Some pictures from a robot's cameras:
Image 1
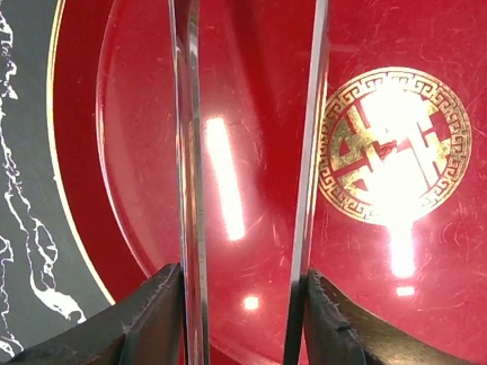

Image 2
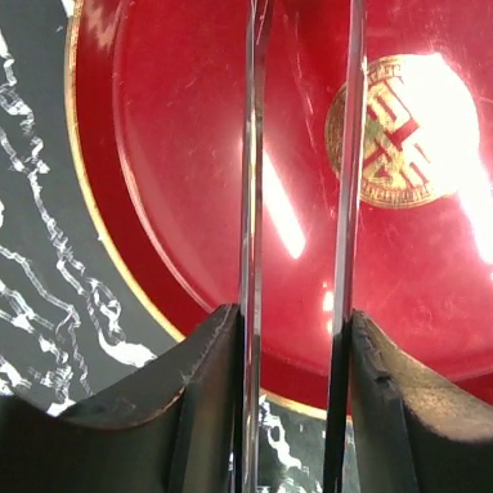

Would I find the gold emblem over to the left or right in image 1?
right
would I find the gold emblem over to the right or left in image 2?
right
